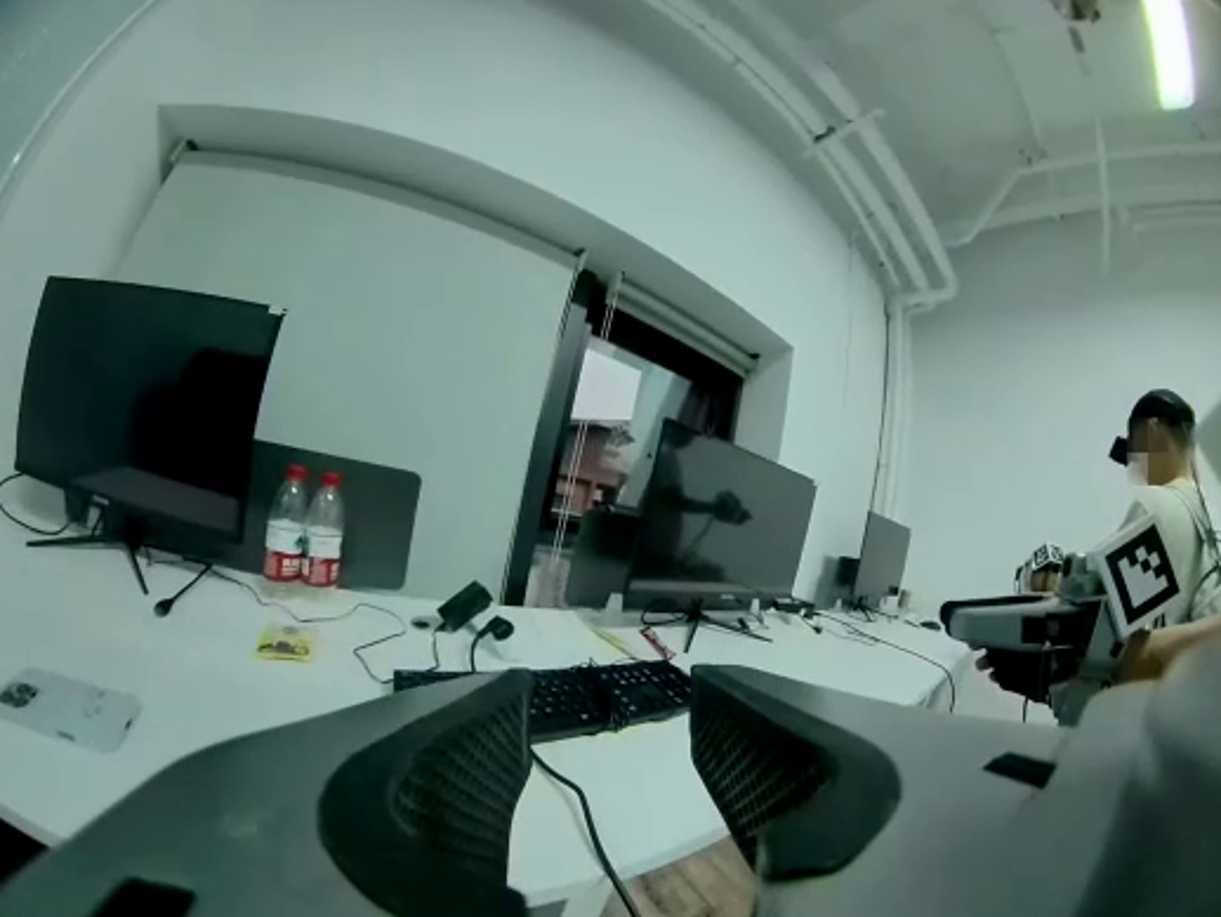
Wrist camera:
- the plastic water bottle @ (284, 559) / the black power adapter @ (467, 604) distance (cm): 31.5
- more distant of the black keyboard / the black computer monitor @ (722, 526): black computer monitor
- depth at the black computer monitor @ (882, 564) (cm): 136.7
